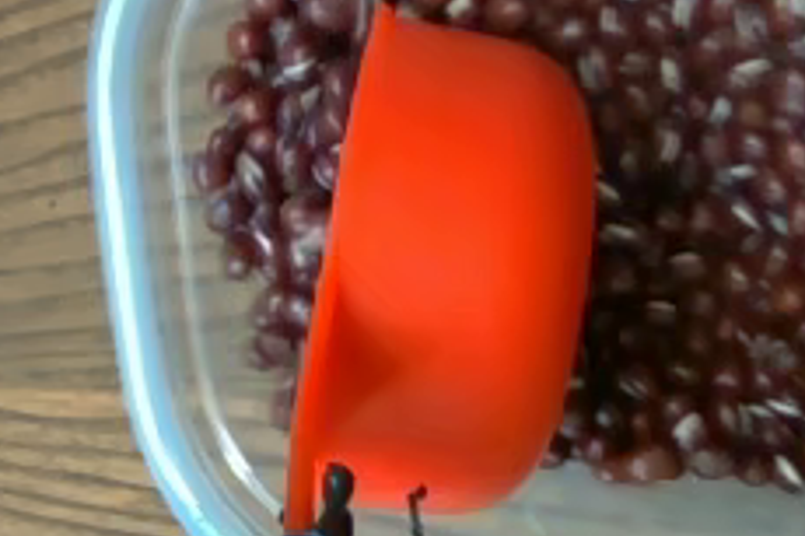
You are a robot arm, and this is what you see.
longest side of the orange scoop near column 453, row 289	2 in
